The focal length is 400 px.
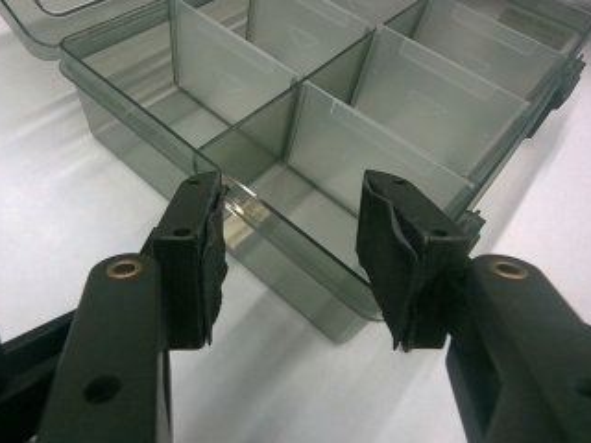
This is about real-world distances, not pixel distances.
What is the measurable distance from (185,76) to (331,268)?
0.118 metres

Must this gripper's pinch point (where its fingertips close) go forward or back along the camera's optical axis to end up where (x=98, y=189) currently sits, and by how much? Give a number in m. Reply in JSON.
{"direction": "forward", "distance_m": 0.030}

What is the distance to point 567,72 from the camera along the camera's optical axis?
0.569ft

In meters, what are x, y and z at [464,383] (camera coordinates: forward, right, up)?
(0.064, 0.026, -0.025)

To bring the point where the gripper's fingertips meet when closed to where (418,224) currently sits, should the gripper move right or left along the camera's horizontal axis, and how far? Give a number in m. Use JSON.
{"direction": "right", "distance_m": 0.020}

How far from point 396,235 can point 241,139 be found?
6.9cm

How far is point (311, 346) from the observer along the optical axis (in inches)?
4.91

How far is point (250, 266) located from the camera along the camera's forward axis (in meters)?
0.133

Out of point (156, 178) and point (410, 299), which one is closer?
point (410, 299)

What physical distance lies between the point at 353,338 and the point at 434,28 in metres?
0.149

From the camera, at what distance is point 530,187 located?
18.3cm

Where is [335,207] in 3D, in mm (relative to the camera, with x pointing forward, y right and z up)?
(156, 15, 5)

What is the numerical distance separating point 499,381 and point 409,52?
13.1 cm

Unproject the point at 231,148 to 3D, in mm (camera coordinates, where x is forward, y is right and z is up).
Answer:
(126, -20, 23)

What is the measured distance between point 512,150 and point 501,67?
0.078 meters

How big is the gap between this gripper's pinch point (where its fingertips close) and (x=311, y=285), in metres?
0.012

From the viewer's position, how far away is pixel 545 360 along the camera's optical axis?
49 mm

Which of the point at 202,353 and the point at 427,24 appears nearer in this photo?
the point at 202,353

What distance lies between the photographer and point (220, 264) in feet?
0.272

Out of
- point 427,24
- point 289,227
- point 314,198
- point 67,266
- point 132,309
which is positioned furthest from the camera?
point 427,24

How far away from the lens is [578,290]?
0.510 feet

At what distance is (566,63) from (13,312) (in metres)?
0.222

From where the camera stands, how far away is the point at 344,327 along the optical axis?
0.116 m

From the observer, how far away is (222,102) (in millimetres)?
165

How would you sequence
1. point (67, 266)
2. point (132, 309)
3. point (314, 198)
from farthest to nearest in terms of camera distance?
1. point (314, 198)
2. point (67, 266)
3. point (132, 309)

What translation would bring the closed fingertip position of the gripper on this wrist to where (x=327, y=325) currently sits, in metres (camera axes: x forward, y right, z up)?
(0.009, 0.008, -0.025)
